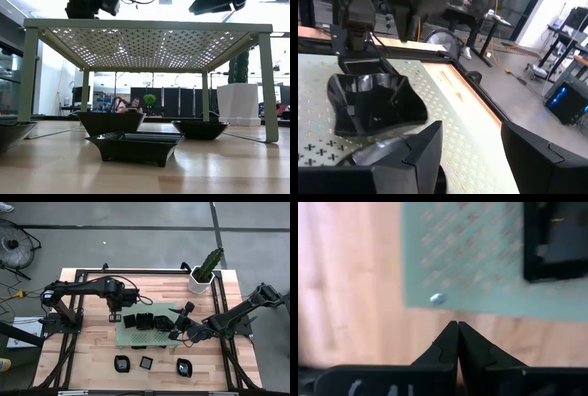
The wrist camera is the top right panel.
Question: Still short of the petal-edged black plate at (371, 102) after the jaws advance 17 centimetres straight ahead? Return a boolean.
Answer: false

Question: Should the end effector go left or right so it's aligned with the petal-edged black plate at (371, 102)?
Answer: left

